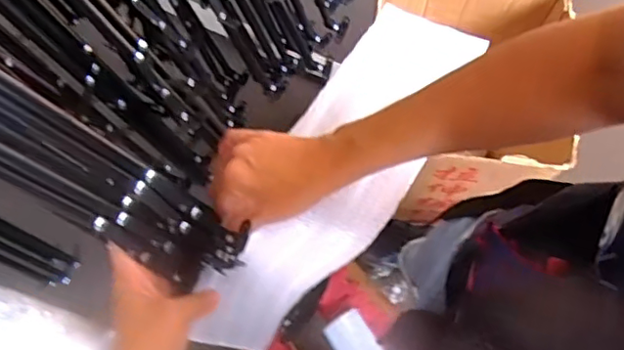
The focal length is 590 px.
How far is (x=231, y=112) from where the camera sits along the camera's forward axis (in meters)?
0.722

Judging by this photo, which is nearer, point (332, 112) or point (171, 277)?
point (171, 277)

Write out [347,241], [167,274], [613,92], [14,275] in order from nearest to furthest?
1. [613,92]
2. [167,274]
3. [347,241]
4. [14,275]

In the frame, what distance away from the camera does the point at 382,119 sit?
0.415 meters

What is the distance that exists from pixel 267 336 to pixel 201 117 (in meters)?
0.212

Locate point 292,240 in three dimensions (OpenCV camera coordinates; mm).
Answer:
(-15, 53, 479)

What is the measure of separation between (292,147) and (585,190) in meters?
0.202

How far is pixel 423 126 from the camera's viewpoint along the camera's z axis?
38.6 centimetres

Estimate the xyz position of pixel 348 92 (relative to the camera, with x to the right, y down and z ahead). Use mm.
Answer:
(32, -73, 519)

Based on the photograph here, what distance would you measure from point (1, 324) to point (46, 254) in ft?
1.197

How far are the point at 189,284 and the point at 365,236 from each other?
0.142 m

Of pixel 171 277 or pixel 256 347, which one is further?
pixel 256 347

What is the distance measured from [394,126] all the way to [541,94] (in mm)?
96

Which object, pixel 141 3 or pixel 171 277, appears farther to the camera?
pixel 141 3

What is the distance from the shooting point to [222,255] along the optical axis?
445 mm

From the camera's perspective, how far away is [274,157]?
1.394 ft

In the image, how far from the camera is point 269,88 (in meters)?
0.720

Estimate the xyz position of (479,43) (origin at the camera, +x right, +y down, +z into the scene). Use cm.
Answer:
(15.9, -12.4, 54.9)

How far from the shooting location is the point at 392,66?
540mm

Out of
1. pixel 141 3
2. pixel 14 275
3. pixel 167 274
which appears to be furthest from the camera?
pixel 14 275

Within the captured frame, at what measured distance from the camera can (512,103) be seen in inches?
14.40

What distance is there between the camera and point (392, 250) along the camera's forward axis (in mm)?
1262

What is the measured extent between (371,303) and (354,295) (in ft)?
0.105
